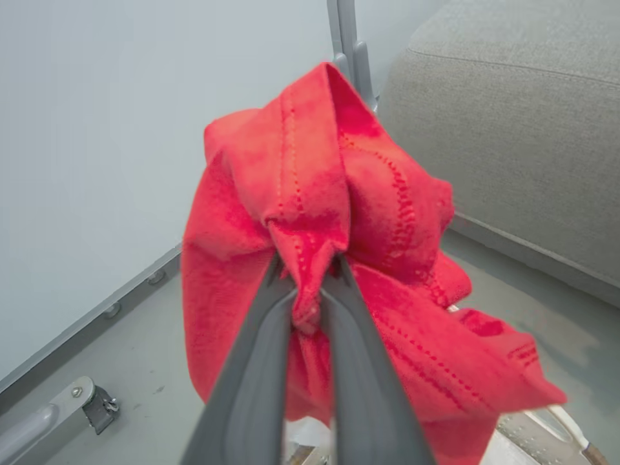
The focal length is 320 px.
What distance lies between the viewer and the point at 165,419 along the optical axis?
0.472m

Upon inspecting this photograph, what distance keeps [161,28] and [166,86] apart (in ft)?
0.249

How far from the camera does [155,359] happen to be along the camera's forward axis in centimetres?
53.9

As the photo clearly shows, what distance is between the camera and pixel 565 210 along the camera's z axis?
0.360 metres

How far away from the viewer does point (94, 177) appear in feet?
1.440

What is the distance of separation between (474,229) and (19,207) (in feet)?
2.119

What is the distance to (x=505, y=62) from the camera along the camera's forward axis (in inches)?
13.41

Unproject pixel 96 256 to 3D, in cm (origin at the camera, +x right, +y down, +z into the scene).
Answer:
(-34.6, 3.8, 49.3)

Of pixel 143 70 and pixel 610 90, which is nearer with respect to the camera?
pixel 610 90

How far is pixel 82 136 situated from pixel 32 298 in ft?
0.850

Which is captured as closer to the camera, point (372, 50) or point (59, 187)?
point (59, 187)

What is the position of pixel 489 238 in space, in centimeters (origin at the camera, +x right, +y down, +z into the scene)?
(27.0, 0.9, 47.9)

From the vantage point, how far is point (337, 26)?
24.95 inches

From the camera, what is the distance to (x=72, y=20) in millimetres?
340

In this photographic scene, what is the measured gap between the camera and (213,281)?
11.4cm

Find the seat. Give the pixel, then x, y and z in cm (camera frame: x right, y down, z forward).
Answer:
(563, 129), at (26.0, -10.6, 31.7)

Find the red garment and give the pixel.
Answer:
(332, 193)

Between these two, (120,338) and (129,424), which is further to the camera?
(120,338)

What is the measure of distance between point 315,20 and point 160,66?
323 millimetres
